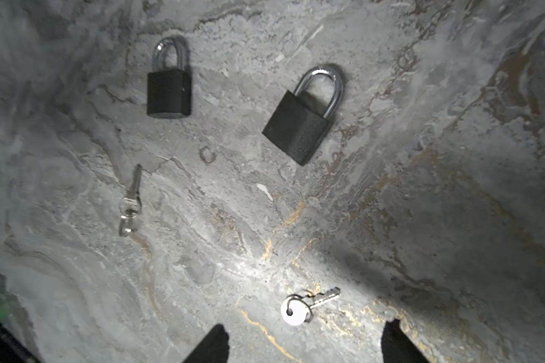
1. Cropping away the upper part of the picture bit by bit, which of the key at pixel (296, 309) or the silver shackle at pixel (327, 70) is the last to remain?
The key
2. If a horizontal line sweeps down the photo from its top edge, which would it touch first, the silver shackle or the padlock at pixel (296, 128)?
The silver shackle
